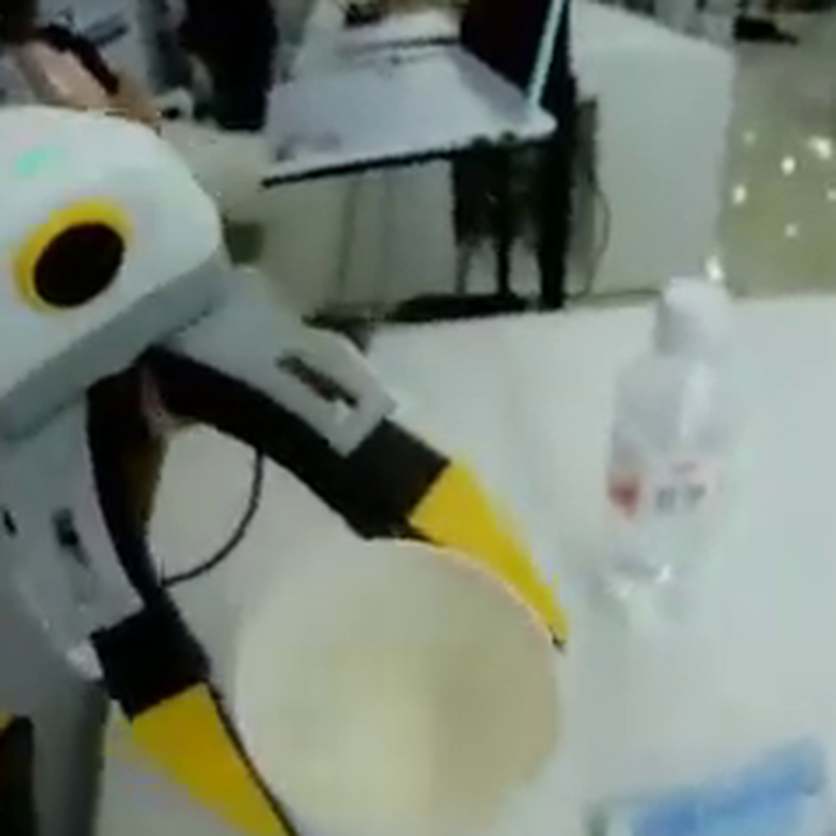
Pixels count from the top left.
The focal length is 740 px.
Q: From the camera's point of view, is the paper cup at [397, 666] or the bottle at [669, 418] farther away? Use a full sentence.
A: Of the bottle at [669, 418] and the paper cup at [397, 666], the one sitting further away is the bottle.
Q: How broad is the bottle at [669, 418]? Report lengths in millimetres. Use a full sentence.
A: The breadth of the bottle at [669, 418] is about 52 mm.
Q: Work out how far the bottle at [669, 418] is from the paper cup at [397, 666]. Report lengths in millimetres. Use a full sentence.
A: The 3D distance between the bottle at [669, 418] and the paper cup at [397, 666] comes to 204 mm.
